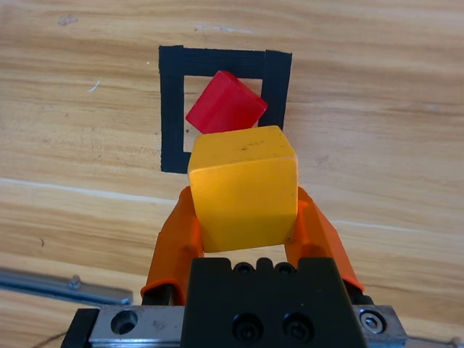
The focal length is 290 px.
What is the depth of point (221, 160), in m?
0.113
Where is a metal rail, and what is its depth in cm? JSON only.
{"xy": [66, 286], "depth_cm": 30.9}
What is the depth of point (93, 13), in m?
0.220
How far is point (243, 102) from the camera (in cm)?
18.5
